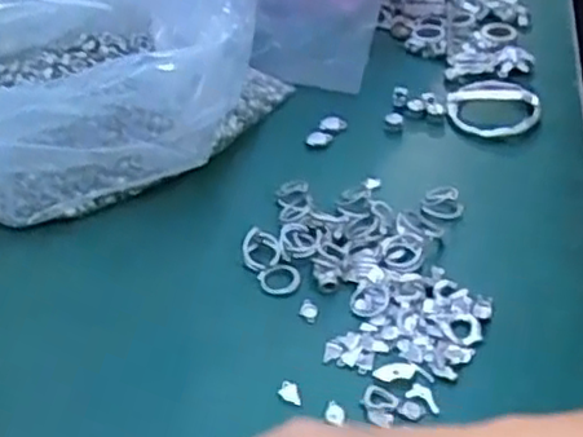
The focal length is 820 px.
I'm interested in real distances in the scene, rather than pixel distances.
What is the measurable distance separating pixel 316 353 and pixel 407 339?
4.5 cm

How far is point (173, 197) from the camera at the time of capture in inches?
19.36

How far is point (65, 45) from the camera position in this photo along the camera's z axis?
52.6cm

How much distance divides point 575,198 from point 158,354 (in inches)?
10.02

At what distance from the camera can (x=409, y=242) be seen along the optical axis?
0.446 meters

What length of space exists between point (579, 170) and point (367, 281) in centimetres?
16.6

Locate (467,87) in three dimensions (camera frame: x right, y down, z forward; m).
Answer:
(0.120, -0.090, 0.565)

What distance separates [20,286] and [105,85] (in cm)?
13.6

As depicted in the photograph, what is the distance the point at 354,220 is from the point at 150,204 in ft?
0.404

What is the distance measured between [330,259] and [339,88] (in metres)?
0.189

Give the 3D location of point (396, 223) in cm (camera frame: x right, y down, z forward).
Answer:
(5.8, 0.2, 45.3)

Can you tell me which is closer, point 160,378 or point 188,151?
point 160,378

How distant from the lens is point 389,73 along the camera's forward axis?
59.5 centimetres

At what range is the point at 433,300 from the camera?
416 mm

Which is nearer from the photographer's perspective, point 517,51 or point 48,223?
point 48,223

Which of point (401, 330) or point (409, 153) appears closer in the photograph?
point (401, 330)

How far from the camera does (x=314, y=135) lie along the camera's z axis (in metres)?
0.534

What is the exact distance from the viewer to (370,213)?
457 mm

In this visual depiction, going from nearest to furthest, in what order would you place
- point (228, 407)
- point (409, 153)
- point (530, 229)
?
point (228, 407), point (530, 229), point (409, 153)

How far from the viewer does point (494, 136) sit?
52.3cm

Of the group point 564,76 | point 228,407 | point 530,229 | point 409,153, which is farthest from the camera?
point 564,76

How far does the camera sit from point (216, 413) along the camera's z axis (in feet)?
1.211

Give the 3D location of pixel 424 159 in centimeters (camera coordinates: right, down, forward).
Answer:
(8.3, -3.7, 51.4)
